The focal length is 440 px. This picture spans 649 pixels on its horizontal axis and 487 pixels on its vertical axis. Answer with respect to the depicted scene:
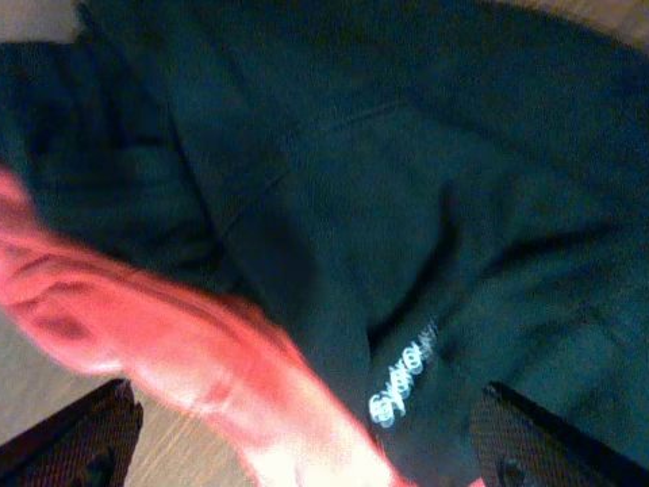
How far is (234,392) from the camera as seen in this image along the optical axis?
0.18 m

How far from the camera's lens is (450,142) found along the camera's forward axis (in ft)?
0.60

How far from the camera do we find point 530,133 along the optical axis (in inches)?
7.08

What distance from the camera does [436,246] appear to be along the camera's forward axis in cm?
18.9

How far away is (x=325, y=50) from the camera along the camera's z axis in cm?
18.8

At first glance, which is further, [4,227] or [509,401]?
[4,227]

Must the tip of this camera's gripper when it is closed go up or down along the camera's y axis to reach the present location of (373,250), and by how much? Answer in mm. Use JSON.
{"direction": "up", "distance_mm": 31}

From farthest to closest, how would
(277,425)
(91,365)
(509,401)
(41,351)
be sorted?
(41,351)
(91,365)
(277,425)
(509,401)

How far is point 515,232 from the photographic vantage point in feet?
0.61

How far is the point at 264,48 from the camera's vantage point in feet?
0.62

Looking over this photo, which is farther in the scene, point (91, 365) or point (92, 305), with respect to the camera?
point (91, 365)

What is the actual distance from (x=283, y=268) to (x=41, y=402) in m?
0.18

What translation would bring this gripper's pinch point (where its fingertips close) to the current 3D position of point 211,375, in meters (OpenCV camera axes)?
(-0.044, 0.022, 0.091)

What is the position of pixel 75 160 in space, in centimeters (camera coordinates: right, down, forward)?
(-10.8, -3.6, 18.4)

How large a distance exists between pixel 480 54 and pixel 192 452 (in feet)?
0.78

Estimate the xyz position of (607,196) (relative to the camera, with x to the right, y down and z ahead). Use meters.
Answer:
(0.112, -0.018, 0.177)

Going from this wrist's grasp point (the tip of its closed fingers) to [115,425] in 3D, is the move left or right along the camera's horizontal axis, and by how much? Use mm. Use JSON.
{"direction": "left", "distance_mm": 36}

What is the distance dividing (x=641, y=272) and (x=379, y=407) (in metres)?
0.12

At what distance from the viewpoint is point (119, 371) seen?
236 millimetres

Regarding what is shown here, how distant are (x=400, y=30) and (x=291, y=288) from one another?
4.74 inches

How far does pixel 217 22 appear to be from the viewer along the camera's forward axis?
0.637 feet

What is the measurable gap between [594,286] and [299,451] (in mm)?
138

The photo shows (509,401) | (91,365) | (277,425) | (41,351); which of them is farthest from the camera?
(41,351)

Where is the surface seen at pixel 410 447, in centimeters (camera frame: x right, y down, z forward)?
(3.6, 8.6, 18.7)

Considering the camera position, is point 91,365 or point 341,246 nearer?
point 341,246

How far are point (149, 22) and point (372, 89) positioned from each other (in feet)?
0.35

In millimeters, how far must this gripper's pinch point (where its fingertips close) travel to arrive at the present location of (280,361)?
93
